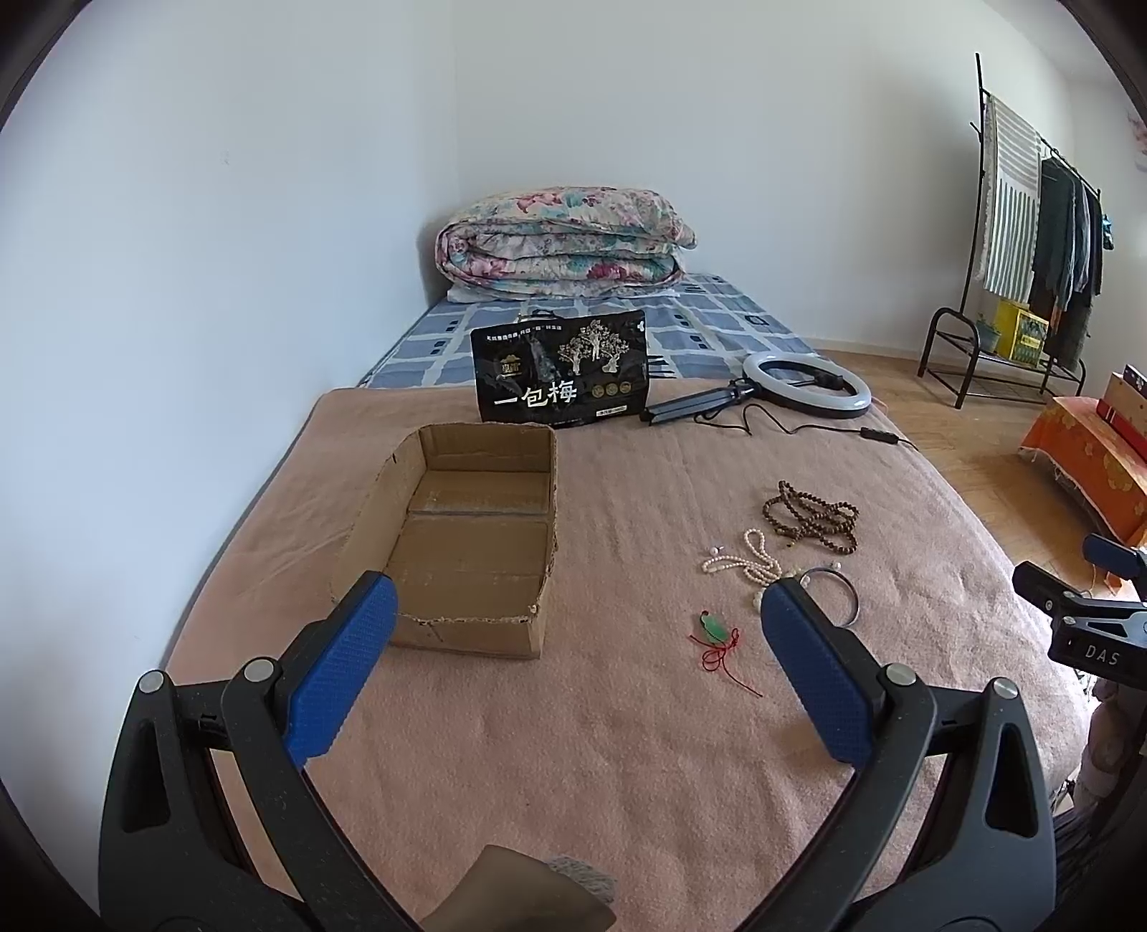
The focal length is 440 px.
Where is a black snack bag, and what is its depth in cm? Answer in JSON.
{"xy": [547, 370], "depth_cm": 57.1}
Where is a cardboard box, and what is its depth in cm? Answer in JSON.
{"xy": [456, 519], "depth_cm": 44.6}
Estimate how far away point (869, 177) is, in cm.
135.5
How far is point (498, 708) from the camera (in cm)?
28.3
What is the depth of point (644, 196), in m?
1.090
